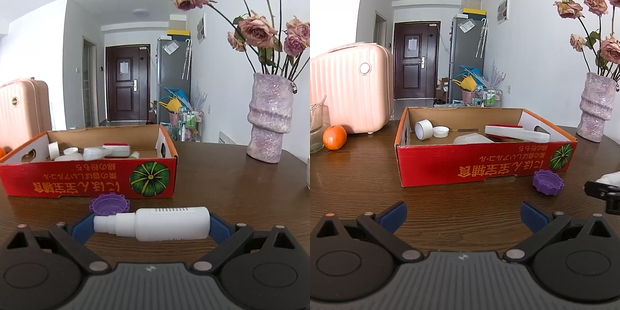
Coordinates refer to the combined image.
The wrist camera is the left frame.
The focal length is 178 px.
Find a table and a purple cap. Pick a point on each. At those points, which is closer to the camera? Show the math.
Table: pixel (234, 191), depth ≈ 29.7 cm
Purple cap: pixel (109, 204), depth ≈ 22.9 cm
Compare the depths: 22.9 < 29.7
Answer: purple cap
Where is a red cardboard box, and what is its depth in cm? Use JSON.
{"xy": [89, 180], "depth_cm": 25.4}
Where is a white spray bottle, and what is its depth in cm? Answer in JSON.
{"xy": [163, 223], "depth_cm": 12.3}
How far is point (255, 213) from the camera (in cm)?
23.8
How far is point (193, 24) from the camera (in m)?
1.99
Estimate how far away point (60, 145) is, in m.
0.45
